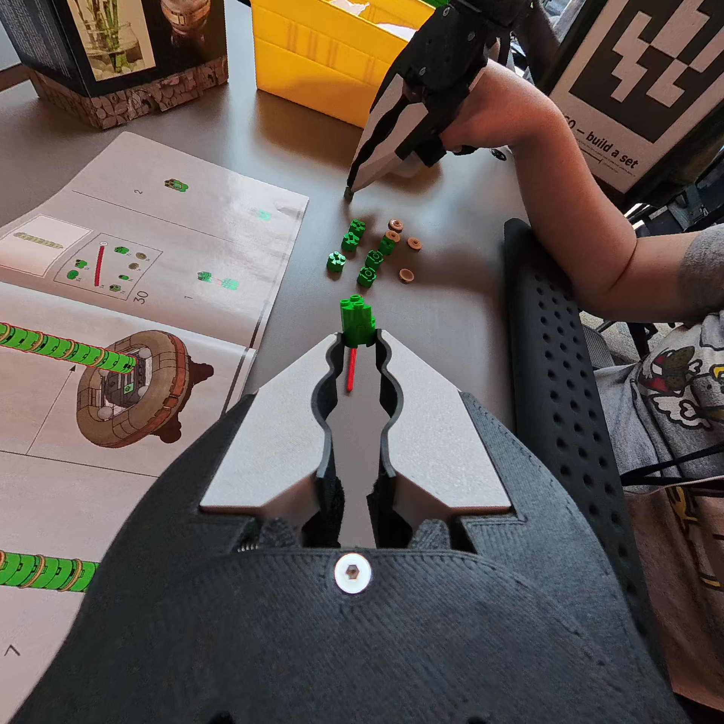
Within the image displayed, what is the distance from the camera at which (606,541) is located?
0.216m

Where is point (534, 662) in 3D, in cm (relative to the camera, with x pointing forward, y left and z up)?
(4.1, -2.3, -4.1)

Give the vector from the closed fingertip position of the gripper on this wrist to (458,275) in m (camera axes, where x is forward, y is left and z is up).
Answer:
(0.190, -0.109, 0.083)

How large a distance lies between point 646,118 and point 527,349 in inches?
18.14

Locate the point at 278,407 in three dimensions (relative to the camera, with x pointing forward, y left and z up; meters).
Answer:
(0.090, 0.025, -0.014)

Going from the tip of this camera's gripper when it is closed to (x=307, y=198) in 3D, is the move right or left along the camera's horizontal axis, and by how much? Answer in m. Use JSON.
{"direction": "left", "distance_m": 0.058}

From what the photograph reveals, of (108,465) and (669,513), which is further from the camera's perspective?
(669,513)

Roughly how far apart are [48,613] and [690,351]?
49.0 cm

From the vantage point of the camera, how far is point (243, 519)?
0.062m

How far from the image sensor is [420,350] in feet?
0.900

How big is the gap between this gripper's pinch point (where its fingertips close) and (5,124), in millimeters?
352

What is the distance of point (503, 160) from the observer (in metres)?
0.537

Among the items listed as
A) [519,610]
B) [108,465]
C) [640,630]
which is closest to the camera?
[519,610]

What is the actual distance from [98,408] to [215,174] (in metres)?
0.244

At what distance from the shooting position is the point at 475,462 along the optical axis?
7.3 cm

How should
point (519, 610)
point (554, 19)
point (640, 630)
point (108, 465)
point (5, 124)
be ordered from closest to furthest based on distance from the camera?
point (519, 610), point (108, 465), point (640, 630), point (5, 124), point (554, 19)

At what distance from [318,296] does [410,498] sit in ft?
0.727

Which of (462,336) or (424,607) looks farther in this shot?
(462,336)

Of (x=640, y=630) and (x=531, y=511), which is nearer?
(x=531, y=511)

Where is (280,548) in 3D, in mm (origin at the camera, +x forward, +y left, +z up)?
(53, 14, -33)

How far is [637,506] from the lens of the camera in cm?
26.4

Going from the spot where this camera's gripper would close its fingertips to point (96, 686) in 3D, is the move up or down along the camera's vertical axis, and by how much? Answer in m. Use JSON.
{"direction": "down", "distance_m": 0.057}

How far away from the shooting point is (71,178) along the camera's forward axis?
242mm

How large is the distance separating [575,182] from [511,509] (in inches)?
15.31

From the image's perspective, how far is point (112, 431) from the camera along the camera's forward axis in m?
0.169

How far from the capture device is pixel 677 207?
1.231 metres

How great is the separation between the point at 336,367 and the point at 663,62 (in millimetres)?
642
